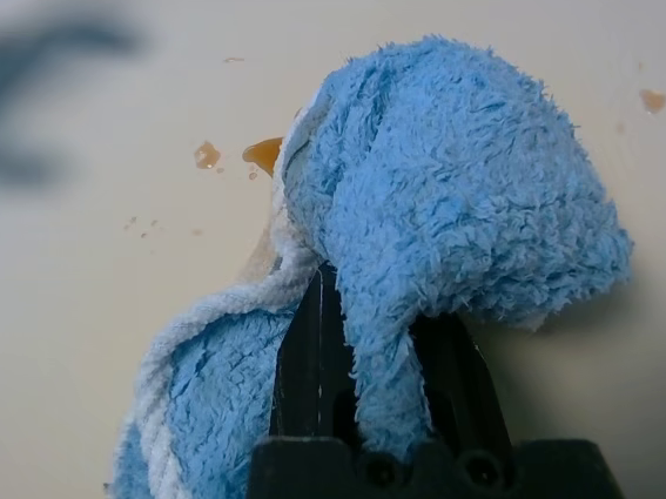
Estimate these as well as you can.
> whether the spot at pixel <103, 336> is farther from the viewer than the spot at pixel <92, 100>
Nope.
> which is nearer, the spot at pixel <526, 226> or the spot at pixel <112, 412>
spot at pixel <526, 226>
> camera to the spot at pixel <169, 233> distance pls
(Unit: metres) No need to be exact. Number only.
0.17
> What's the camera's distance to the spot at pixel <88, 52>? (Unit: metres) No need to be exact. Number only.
0.24
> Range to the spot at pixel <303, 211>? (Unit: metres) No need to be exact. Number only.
0.10
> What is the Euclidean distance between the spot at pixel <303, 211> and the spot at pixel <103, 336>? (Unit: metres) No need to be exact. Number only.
0.10
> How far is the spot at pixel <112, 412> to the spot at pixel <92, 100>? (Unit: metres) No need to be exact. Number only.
0.15
